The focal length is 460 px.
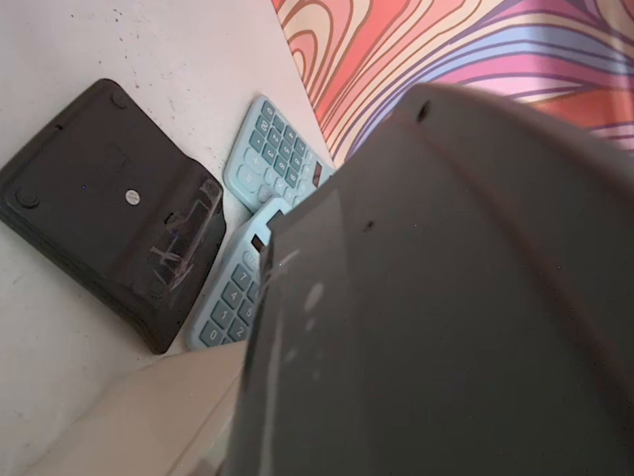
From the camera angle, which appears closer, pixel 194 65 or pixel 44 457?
pixel 44 457

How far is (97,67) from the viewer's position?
1.011ft

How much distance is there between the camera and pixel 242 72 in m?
0.448

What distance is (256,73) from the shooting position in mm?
472

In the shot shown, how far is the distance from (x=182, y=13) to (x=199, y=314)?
241mm

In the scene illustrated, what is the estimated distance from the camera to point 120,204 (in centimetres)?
27.9

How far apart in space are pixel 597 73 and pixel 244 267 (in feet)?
1.398

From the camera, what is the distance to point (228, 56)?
0.434 meters

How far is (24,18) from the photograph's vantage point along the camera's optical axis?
0.890 feet

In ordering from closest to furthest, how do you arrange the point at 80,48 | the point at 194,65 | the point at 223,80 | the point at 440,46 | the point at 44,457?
the point at 44,457 → the point at 80,48 → the point at 194,65 → the point at 223,80 → the point at 440,46

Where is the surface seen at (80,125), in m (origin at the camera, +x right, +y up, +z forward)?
(-0.142, 0.063, 0.274)

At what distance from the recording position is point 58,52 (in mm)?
287

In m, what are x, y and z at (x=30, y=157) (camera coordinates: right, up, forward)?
(-0.155, 0.041, 0.248)

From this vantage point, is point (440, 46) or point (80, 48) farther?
point (440, 46)

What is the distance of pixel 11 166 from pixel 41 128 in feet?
0.124

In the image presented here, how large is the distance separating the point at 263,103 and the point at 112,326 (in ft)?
0.816

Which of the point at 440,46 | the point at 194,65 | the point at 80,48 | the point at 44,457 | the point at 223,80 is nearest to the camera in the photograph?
the point at 44,457

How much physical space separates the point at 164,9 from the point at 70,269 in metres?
0.223

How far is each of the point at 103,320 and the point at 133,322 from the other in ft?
0.056

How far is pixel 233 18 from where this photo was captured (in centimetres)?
45.3

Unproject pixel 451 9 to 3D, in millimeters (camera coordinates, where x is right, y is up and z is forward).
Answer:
(152, 241, 507)

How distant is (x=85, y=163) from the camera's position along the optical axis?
0.270m

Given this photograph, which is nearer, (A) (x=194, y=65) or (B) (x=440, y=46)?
(A) (x=194, y=65)
